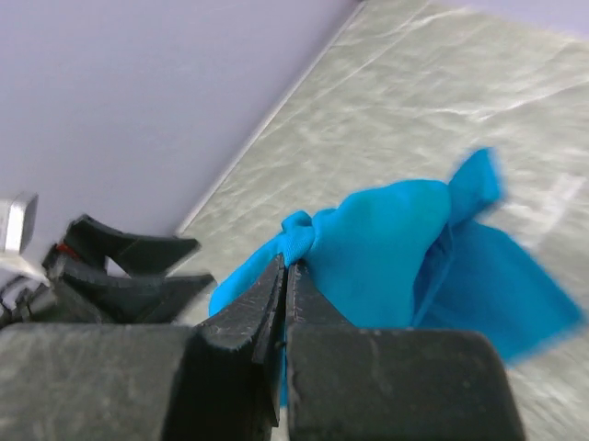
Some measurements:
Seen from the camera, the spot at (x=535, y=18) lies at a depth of 19.4 inches.
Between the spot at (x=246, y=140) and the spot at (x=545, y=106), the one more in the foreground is the spot at (x=545, y=106).
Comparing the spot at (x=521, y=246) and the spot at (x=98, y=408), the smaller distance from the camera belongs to the spot at (x=98, y=408).
